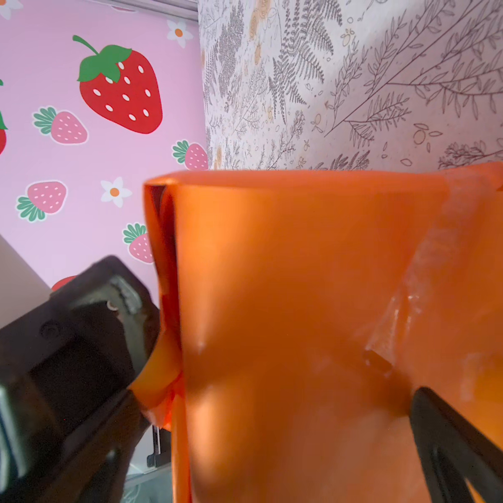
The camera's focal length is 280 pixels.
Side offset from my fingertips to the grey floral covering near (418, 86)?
Right: 7.8 centimeters

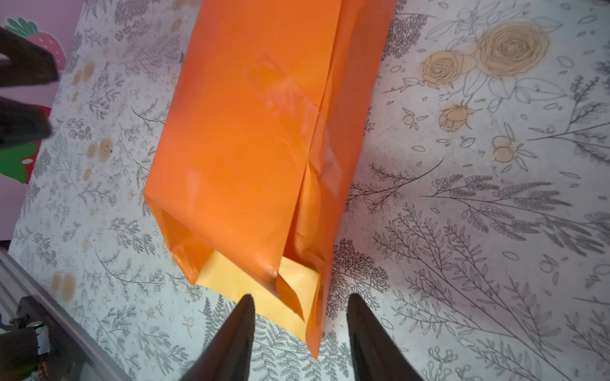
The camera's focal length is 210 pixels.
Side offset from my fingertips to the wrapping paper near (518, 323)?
Right: 13.2 centimeters

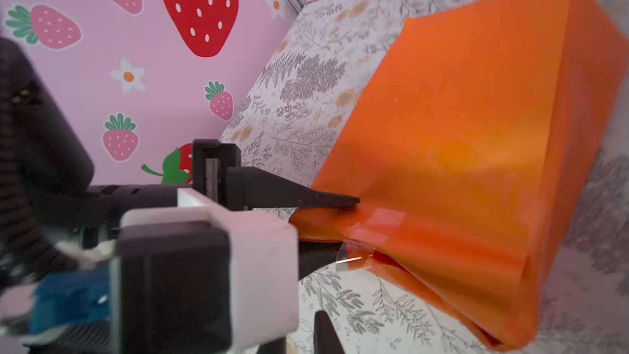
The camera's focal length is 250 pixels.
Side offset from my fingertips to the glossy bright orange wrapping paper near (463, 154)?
Right: 9.2 centimeters

